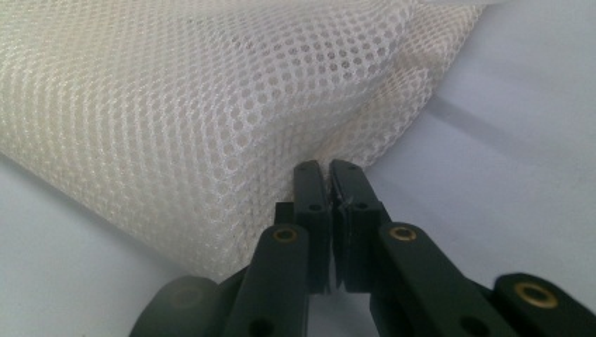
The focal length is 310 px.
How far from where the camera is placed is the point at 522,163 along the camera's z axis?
143mm

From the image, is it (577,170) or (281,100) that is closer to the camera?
(281,100)

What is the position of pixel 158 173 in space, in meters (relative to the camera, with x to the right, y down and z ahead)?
(-0.045, 0.002, 0.098)

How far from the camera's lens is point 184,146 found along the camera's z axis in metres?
0.112

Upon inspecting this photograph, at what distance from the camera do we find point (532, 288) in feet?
0.185

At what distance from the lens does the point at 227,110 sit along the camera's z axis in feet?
0.354

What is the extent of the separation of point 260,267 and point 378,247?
0.027 meters

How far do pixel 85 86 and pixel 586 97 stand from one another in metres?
0.237

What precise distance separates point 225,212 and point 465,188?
0.361 ft

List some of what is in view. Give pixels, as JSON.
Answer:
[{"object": "mesh", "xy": [175, 106]}]

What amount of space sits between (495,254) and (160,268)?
13.8 cm

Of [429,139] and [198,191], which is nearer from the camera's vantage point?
[198,191]

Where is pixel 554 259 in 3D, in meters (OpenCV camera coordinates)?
(0.104, 0.037, 0.122)

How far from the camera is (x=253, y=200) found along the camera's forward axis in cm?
10.1

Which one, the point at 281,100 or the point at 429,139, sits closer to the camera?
the point at 281,100

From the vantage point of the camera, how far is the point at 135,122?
0.387 feet

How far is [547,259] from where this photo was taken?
0.123m

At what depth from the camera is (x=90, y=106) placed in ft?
0.414
